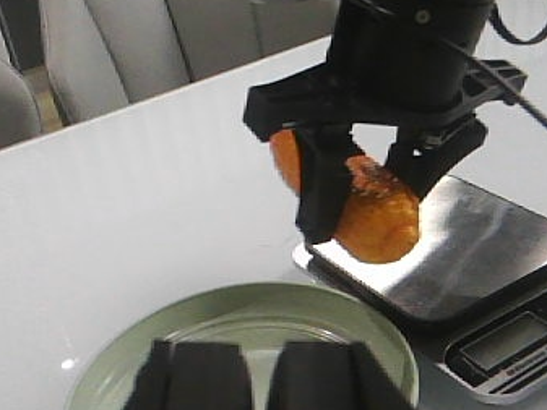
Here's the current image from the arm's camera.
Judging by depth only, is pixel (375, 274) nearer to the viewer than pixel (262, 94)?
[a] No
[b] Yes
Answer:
a
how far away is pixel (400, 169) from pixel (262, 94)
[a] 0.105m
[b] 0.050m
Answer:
a
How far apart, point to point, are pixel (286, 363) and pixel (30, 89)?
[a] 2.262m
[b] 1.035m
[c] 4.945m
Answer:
b
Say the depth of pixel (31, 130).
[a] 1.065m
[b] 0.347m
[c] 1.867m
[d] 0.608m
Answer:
a
